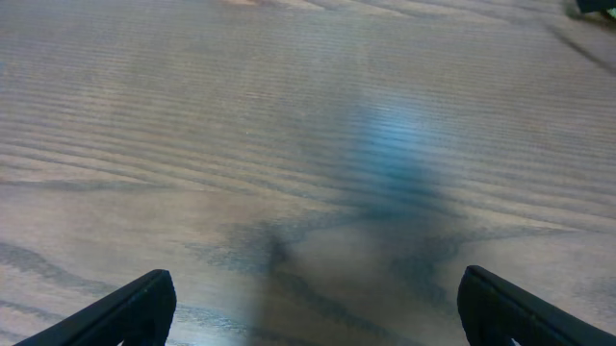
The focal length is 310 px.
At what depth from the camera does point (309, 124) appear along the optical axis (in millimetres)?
220

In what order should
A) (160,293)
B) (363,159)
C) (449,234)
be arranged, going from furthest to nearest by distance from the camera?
(363,159), (449,234), (160,293)

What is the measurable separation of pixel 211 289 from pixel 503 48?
0.280 meters

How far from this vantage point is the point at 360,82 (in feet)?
0.773

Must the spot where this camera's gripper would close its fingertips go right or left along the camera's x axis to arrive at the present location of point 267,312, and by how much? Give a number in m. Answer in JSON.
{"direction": "left", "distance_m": 0.022}

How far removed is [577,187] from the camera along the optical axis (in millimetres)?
198

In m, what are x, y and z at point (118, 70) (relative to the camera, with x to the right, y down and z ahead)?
(-0.150, -0.081, 0.243)

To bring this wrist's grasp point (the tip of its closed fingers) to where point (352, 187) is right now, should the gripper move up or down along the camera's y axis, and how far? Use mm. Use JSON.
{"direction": "up", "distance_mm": 25}

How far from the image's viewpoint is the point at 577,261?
0.178m

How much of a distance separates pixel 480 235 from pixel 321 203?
3.81 inches

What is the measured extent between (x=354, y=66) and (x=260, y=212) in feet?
0.443

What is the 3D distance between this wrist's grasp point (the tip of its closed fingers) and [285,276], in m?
0.086

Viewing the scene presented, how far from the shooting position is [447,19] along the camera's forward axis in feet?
0.868

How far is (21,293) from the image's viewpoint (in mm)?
173

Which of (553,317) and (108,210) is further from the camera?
(108,210)

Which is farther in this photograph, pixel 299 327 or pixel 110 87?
pixel 110 87

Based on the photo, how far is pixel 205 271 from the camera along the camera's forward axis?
0.584 feet

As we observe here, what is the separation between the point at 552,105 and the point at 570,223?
0.091 meters

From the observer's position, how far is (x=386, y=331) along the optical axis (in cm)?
16.4

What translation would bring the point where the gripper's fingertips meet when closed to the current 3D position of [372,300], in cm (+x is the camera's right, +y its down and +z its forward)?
(3.5, 3.5, 7.5)

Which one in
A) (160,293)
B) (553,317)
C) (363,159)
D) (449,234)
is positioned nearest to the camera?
(553,317)

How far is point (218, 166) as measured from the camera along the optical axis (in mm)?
206

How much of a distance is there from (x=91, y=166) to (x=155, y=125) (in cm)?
4.9

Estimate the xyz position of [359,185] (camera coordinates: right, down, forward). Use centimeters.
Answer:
(3.2, 0.7, 20.0)

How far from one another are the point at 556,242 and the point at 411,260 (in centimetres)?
8.8

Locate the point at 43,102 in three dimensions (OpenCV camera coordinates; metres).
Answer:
(-0.198, -0.054, 0.230)

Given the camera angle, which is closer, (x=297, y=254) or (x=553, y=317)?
(x=553, y=317)
